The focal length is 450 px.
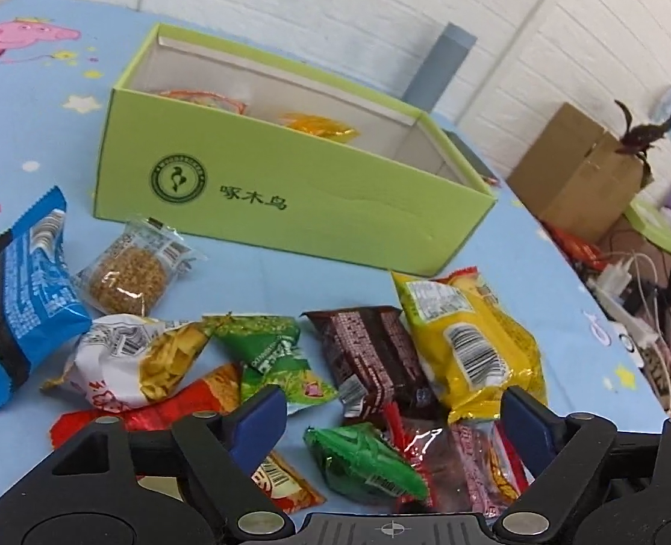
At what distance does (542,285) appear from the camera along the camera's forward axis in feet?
1.595

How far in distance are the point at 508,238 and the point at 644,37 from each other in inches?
29.38

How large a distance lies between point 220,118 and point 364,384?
0.548 ft

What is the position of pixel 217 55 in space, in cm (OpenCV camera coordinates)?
(-10.8, -18.7, 35.1)

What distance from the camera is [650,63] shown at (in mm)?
820

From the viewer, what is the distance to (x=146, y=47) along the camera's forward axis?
0.272m

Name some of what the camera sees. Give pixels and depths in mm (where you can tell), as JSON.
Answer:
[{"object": "yellow bag", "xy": [474, 344], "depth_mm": 231}, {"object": "brown bag", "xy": [377, 362], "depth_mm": 244}, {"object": "clear grain packet", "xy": [134, 265]}, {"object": "cardboard box", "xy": [582, 175], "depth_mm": 843}, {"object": "blue bag", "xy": [22, 295], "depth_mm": 162}, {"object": "green open box", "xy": [293, 193], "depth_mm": 288}]

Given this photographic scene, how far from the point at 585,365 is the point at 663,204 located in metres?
1.190

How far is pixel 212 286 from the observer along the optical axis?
0.271 metres

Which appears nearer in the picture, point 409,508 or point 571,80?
point 409,508

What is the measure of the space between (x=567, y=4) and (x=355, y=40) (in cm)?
44.5

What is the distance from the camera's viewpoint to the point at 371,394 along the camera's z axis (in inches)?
9.00

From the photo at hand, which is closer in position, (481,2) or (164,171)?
(164,171)

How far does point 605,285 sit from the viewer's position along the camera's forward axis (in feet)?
2.612

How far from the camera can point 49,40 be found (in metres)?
0.413

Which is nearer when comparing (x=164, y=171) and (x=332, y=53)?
(x=164, y=171)

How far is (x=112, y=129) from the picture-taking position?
226 millimetres

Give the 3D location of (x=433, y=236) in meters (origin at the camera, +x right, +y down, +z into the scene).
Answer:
(0.076, -0.029, 0.344)
